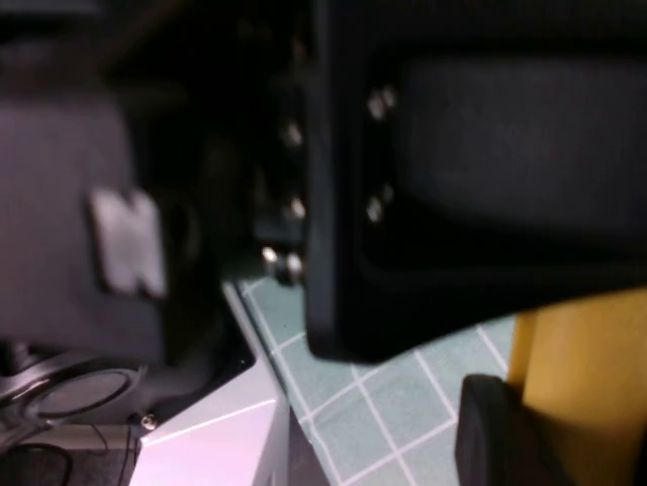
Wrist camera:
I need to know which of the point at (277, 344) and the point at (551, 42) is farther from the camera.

point at (277, 344)

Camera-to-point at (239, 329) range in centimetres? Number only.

41.2

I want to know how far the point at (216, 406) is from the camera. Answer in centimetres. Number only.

40.2

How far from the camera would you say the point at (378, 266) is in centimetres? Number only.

7.3

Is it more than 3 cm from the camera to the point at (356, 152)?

Yes.

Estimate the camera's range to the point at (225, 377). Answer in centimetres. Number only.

40.4

